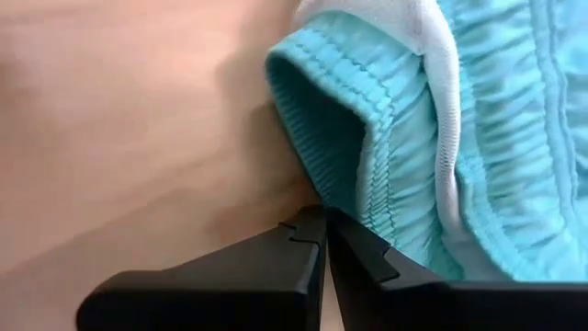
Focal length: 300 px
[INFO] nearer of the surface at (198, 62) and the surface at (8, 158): The surface at (8, 158)
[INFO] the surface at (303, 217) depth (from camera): 0.09 m
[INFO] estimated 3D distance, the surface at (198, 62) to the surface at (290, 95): 0.03 m
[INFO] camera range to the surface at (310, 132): 0.10 m
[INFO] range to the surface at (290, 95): 0.09 m
